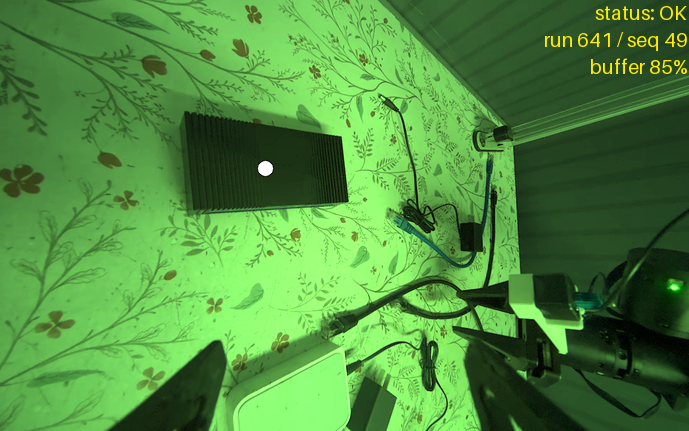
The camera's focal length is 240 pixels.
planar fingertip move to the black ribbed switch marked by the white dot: 63mm to the left / 31mm up.
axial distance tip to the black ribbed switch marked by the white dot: 135mm.
